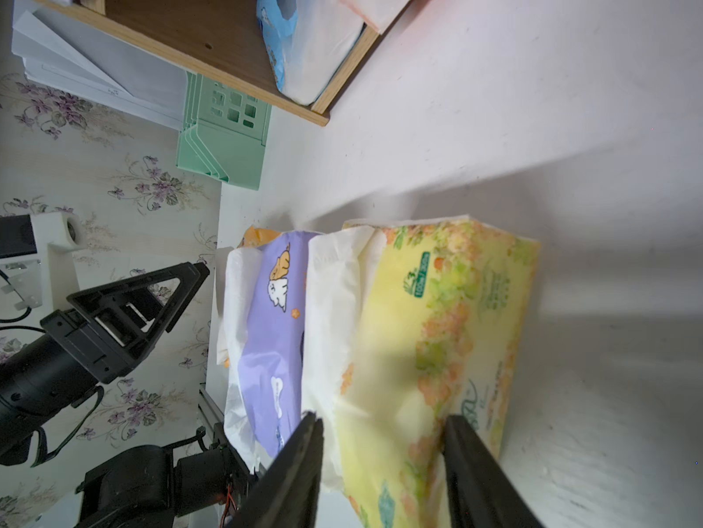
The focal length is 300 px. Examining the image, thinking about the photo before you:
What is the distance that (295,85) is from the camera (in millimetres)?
247

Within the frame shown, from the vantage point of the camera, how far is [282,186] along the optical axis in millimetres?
378

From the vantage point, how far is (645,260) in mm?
91

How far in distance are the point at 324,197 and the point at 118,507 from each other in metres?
0.376

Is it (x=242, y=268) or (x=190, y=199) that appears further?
(x=190, y=199)

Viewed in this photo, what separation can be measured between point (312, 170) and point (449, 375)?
0.259 m

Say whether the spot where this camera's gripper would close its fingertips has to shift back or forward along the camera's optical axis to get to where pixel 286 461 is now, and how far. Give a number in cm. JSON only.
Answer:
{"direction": "back", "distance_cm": 1.8}

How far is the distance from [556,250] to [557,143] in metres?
0.041

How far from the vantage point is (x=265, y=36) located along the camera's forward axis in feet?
0.854

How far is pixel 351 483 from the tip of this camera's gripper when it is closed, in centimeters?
2.1

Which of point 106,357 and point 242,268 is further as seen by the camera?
point 106,357

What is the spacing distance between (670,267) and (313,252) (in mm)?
145

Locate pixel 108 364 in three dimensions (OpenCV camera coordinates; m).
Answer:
(-0.186, 0.073, 0.246)

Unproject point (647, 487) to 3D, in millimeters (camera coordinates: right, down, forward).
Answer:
(96, 68, 88)

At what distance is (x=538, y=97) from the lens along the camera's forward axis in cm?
12.2

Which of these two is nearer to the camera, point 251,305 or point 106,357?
point 251,305

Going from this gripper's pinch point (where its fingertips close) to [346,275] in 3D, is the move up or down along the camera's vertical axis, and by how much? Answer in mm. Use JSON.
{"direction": "up", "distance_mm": 45}

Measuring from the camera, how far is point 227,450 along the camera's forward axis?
0.431 metres

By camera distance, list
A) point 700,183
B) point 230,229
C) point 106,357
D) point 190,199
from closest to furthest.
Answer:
point 700,183 < point 106,357 < point 230,229 < point 190,199

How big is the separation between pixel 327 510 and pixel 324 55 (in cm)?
32.9

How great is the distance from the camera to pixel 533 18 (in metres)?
0.126

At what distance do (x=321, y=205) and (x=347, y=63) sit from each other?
112mm

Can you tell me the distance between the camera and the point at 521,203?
0.411 feet

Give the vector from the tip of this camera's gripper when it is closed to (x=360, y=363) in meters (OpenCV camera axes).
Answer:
(-0.005, -0.017, 0.013)

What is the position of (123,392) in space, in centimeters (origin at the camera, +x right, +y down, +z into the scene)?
(-46.0, 24.3, 64.6)

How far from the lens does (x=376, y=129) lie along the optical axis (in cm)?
22.0

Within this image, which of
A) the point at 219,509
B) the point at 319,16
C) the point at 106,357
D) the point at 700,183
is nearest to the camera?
the point at 700,183
